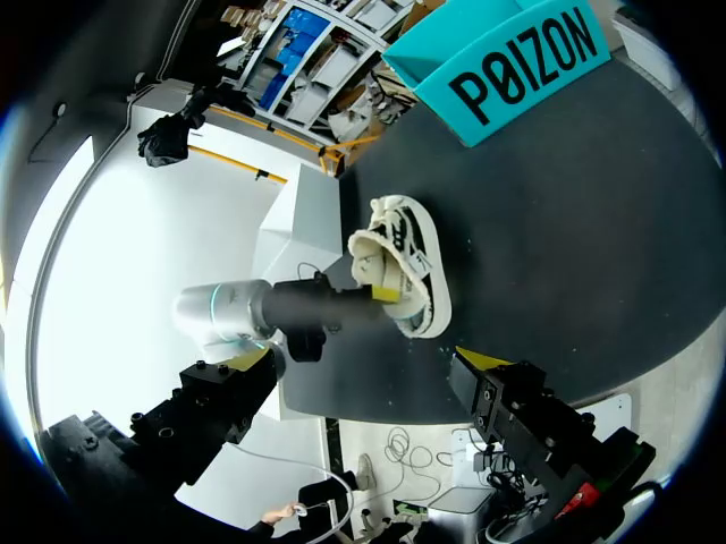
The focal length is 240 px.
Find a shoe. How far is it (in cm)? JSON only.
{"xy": [397, 254], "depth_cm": 31.3}
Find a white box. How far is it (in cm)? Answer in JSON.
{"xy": [338, 65], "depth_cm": 147.9}
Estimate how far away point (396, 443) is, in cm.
114.0
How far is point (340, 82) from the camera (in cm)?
165.7
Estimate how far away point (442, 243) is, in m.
0.364
